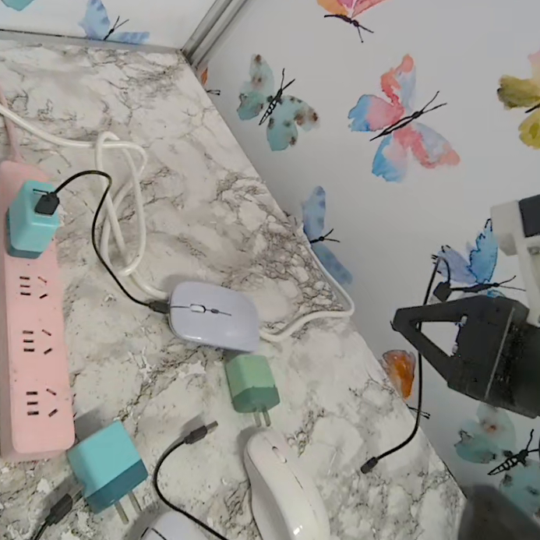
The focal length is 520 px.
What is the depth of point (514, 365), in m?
0.32
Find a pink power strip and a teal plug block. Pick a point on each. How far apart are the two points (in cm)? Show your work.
Pink power strip: at (29, 280), depth ≈ 40.8 cm
Teal plug block: at (29, 228), depth ≈ 38.7 cm
Offset in the image plane ≈ 3.9 cm
Depth offset = 40.8 − 38.7 = 2.1 cm
Total distance = √(offset in the image plane² + depth offset²) = √(3.9² + 2.1²) = 4.4 cm
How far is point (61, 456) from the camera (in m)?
0.38
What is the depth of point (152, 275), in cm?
53.1
